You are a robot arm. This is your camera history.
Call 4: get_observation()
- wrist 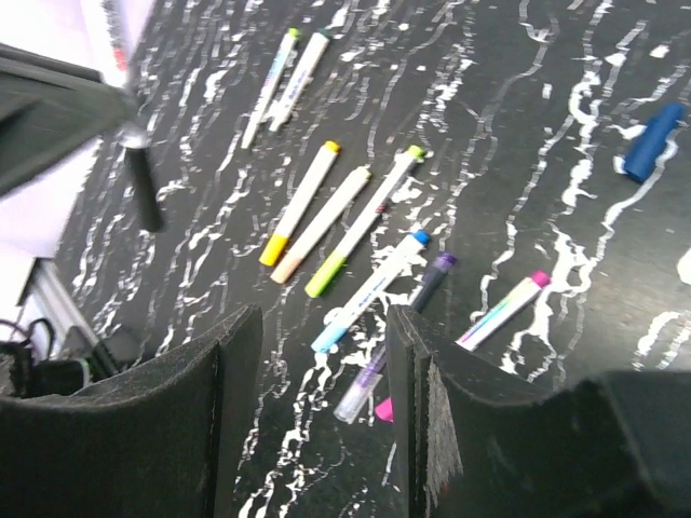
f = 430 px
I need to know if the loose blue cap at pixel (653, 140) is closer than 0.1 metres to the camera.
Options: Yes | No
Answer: No
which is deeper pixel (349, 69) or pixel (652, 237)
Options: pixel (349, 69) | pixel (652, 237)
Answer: pixel (349, 69)
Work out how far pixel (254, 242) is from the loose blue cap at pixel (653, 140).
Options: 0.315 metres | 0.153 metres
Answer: 0.315 metres
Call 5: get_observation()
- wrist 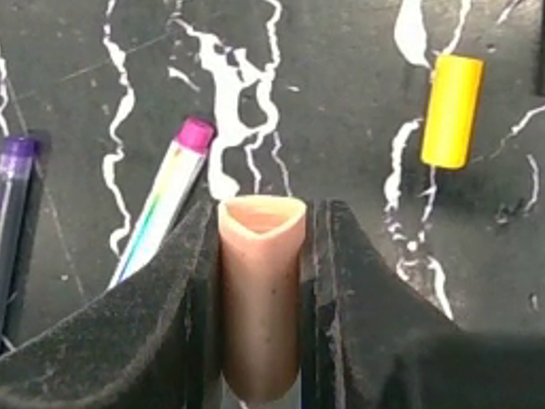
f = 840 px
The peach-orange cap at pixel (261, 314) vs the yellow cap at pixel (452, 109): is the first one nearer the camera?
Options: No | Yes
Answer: Yes
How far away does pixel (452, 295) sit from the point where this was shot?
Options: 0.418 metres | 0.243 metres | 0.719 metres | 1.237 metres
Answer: 0.243 metres
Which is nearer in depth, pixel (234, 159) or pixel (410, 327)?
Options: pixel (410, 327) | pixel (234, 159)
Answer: pixel (410, 327)
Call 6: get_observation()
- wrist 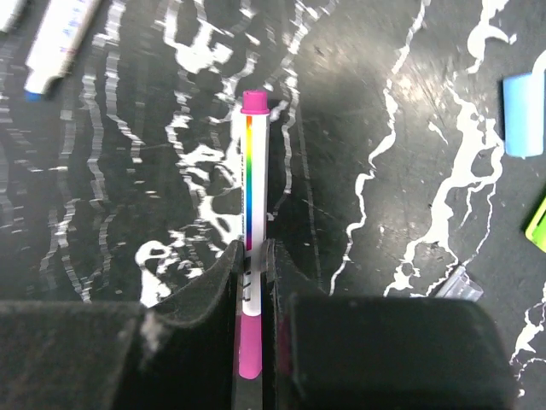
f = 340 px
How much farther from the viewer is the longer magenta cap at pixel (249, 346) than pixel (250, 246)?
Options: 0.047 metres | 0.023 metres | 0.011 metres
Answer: 0.023 metres
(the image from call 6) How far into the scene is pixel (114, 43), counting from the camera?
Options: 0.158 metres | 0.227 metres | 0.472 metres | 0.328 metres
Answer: 0.158 metres
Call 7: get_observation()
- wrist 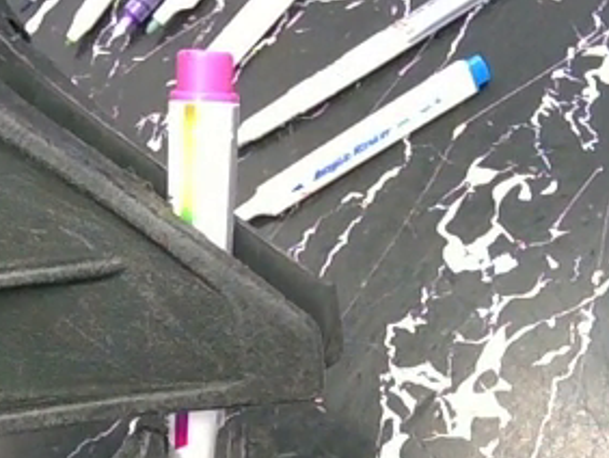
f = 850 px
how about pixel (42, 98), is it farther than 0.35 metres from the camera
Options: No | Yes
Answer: No
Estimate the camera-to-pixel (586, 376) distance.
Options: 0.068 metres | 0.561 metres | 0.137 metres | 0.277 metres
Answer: 0.277 metres
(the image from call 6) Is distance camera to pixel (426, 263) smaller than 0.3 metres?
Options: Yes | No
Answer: Yes
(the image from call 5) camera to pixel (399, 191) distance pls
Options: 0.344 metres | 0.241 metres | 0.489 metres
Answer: 0.241 metres
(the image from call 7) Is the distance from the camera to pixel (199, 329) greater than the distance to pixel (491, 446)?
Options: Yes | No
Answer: No
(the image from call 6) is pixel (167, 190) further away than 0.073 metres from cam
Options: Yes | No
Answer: Yes
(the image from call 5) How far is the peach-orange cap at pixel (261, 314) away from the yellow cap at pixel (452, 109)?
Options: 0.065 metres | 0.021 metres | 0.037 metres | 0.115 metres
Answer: 0.115 metres
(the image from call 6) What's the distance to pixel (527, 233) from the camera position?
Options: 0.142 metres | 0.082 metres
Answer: 0.142 metres
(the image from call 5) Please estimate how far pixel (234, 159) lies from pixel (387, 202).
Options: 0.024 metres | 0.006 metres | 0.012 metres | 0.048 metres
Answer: 0.048 metres
